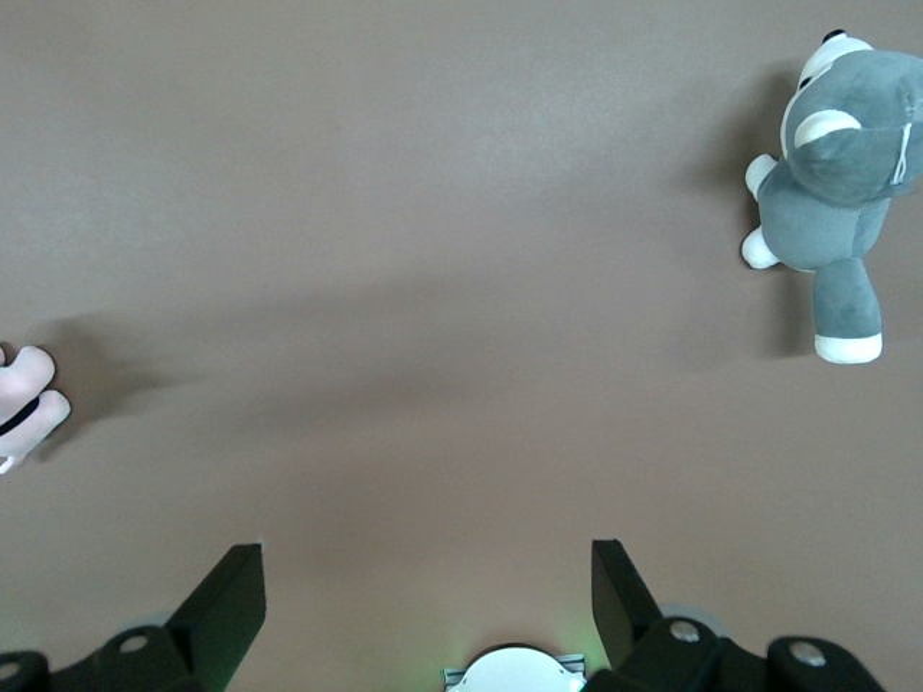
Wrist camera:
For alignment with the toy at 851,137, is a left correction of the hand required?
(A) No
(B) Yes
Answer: A
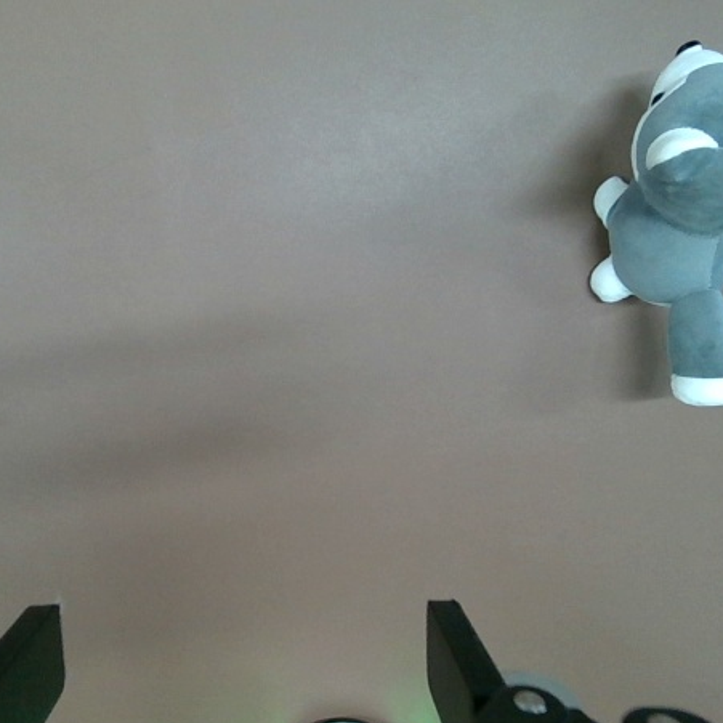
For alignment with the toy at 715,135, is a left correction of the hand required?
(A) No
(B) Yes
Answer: A
